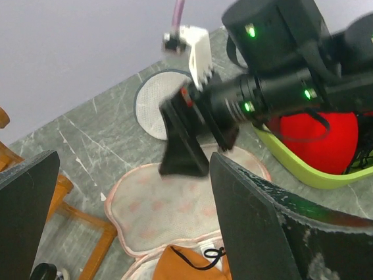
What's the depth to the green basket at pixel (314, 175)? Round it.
Approximately 0.46 metres.

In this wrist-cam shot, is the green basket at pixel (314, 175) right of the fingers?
Yes.

